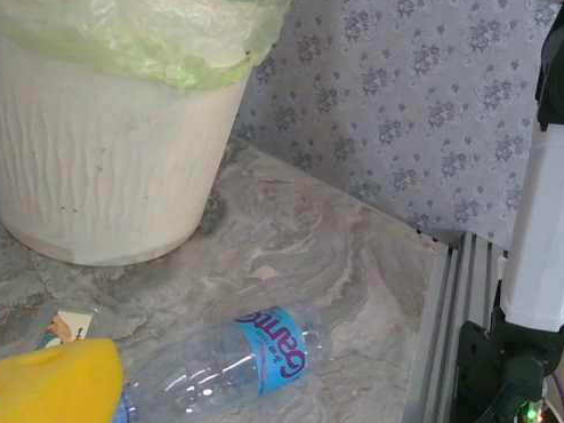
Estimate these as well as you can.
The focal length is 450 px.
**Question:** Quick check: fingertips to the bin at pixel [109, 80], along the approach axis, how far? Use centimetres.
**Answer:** 25cm

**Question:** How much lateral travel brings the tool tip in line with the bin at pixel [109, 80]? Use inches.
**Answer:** Left: 7in

